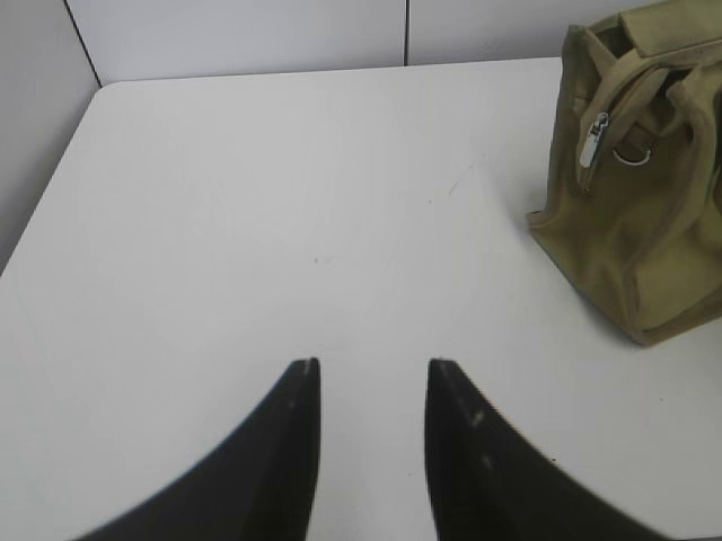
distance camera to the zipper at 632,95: 33.8 centimetres
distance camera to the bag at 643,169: 36.6 centimetres
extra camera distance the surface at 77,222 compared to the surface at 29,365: 11.0 centimetres
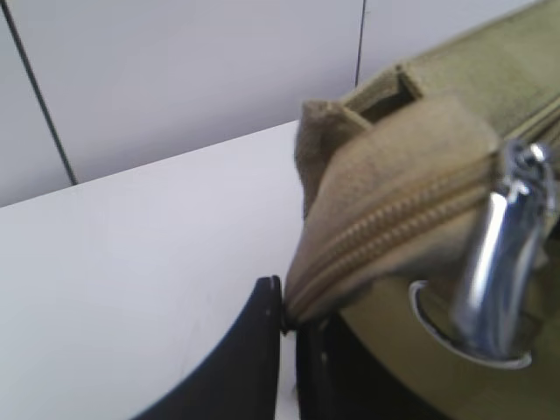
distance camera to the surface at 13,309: 30.6 centimetres
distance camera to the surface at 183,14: 42.1 centimetres
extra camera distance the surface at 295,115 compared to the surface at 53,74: 18.2 centimetres
